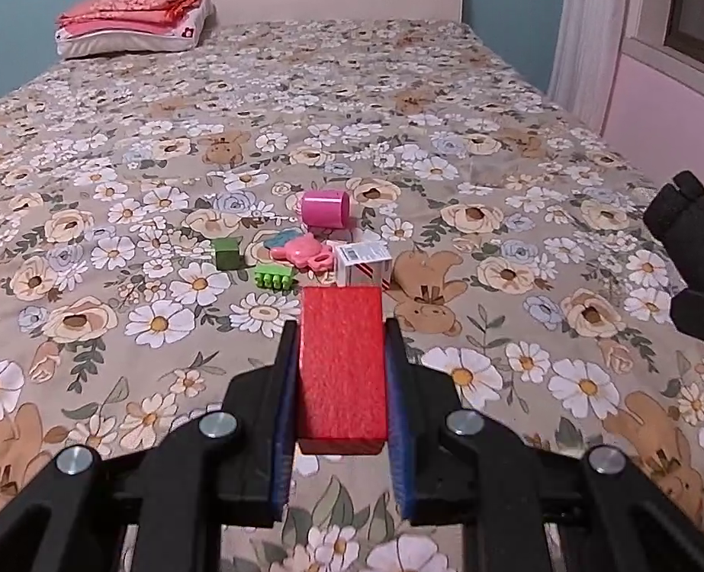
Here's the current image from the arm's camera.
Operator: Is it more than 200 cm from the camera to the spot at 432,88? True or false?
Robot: false
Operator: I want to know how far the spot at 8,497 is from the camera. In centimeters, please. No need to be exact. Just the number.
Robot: 30
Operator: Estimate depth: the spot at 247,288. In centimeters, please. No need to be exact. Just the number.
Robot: 54
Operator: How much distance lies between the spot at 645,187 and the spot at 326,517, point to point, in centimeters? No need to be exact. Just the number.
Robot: 79
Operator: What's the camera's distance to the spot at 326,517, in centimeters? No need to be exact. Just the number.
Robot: 33
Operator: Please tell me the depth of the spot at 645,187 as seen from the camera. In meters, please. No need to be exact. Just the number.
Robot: 0.74
